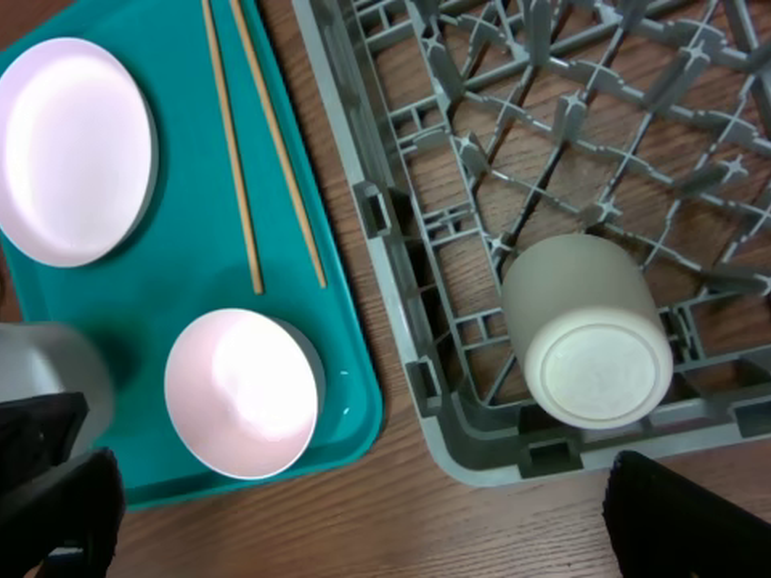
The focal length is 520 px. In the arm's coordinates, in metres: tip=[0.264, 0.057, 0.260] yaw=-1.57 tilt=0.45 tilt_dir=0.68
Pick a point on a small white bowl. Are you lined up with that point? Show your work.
Small white bowl: at (31, 362)
Going straight down, the gripper lands at: (480, 307)
Error right in the picture: about -0.280 m
Error up in the picture: about -0.036 m
Picture right, in the arm's axes = (cos(yaw), sin(yaw)) = (cos(-1.57), sin(-1.57)) = (0.001, -1.000)
Picture up, in the arm's axes = (-sin(yaw), cos(yaw)) = (1.000, 0.001)
Move = error right * picture right + error up * picture up = -0.280 * (0.001, -1.000) + (-0.036) * (1.000, 0.001) = (-0.036, 0.280) m
New position = tip + move = (0.264, 0.057) + (-0.036, 0.280) = (0.228, 0.337) m
Distance to move = sqrt((-0.036)^2 + 0.280^2) = 0.282 m
Lined up (within 0.02 m)? 0.282 >= 0.02, so no
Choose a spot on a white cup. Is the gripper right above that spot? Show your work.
White cup: at (583, 328)
Going straight down, the gripper lands at: (480, 307)
Error right in the picture: about 0.050 m
Error up in the picture: about 0.009 m (measured parallel to the ground, though from here the point appears below the landing spot)
Picture right, in the arm's axes = (cos(yaw), sin(yaw)) = (cos(-1.57), sin(-1.57)) = (0.001, -1.000)
Picture up, in the arm's axes = (-sin(yaw), cos(yaw)) = (1.000, 0.001)
Move = error right * picture right + error up * picture up = 0.050 * (0.001, -1.000) + 0.009 * (1.000, 0.001) = (0.009, -0.050) m
New position = tip + move = (0.264, 0.057) + (0.009, -0.050) = (0.273, 0.007) m
Distance to move = sqrt(0.009^2 + (-0.050)^2) = 0.051 m
Lined up (within 0.02 m)? 0.051 >= 0.02, so no
